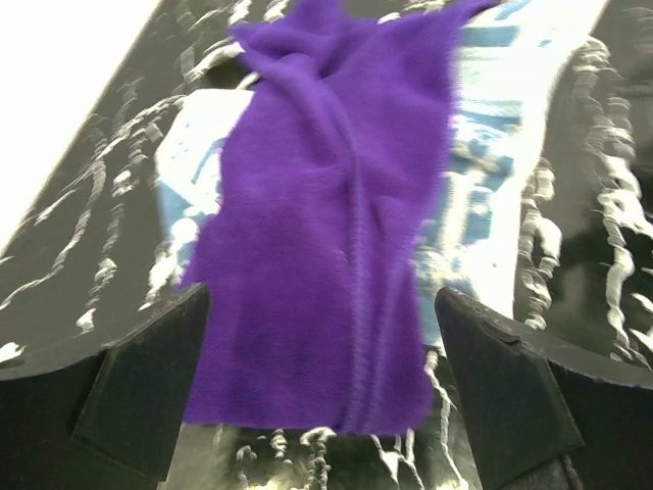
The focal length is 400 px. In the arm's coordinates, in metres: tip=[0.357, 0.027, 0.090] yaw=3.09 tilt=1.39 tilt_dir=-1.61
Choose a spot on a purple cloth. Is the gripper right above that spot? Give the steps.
Purple cloth: pixel (337, 150)
Spot straight below the gripper: (325, 324)
Offset right in the image ≈ 0.005 m
Offset up in the image ≈ 0.089 m
Image right, in the arm's axes = (cos(yaw), sin(yaw)) = (cos(3.09), sin(3.09)) = (-0.999, 0.052)
Image up, in the arm's axes = (-sin(yaw), cos(yaw)) = (-0.052, -0.999)
Move = offset right × image right + offset up × image up = 0.005 × (-0.999, 0.052) + 0.089 × (-0.052, -0.999) = (-0.010, -0.089) m
Goal = tip + move = (0.357, 0.027) + (-0.010, -0.089) = (0.347, -0.062) m
Length of the move = √((-0.010)² + (-0.089)²) = 0.090 m
Lined up (within 0.02 m)? 0.090 ≥ 0.02, so no
